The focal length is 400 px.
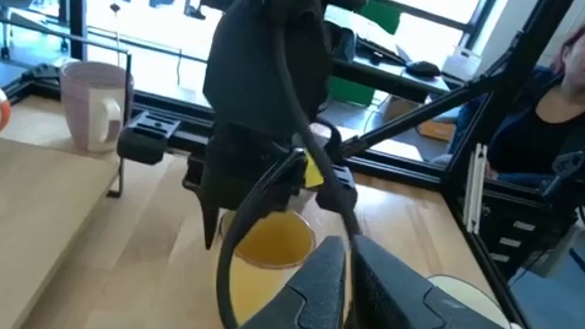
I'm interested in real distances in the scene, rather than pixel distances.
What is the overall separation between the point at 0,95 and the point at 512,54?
0.653 meters

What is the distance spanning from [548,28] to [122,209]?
637 mm

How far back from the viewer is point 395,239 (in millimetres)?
566

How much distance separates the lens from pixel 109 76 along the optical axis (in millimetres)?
540

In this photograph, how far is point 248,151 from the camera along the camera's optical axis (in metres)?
0.248

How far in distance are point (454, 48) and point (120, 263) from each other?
3541mm

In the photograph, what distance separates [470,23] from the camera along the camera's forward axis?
130.19 inches

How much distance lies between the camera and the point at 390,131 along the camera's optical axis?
66.5 cm

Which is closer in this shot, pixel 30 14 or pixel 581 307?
pixel 581 307

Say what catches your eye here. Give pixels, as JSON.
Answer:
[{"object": "person", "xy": [575, 102]}]

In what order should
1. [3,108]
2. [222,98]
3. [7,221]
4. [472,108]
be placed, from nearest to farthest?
[222,98] → [7,221] → [3,108] → [472,108]

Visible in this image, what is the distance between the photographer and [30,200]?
1.273 feet

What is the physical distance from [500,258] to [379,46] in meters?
0.700

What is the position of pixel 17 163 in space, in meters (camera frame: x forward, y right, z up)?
(0.427, -0.290, 0.000)

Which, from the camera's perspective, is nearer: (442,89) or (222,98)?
(222,98)

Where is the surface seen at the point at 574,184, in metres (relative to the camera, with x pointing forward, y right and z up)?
(0.727, 0.536, -0.038)

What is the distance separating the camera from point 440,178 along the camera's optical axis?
0.738 metres

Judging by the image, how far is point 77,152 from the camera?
54.3cm
